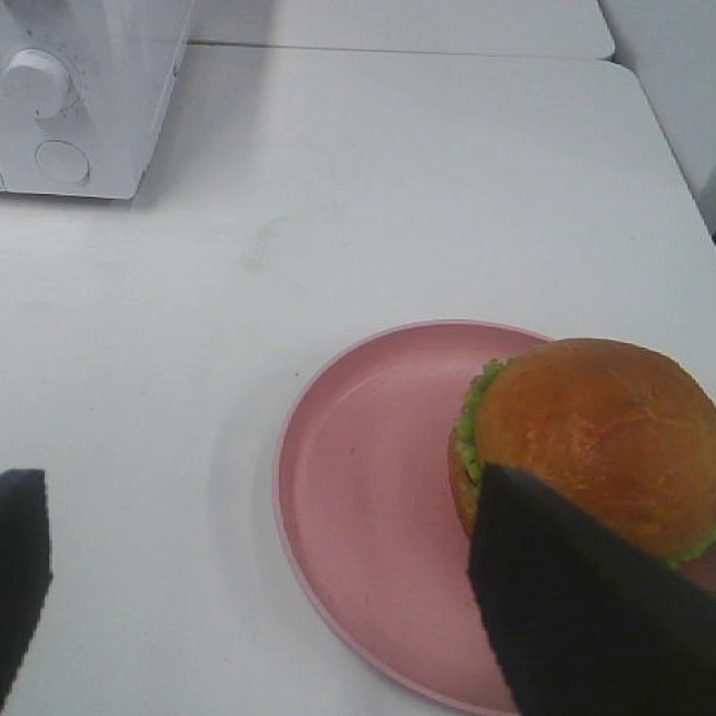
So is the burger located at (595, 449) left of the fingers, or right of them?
Right, that's it.
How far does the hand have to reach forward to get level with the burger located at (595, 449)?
149 mm ahead.
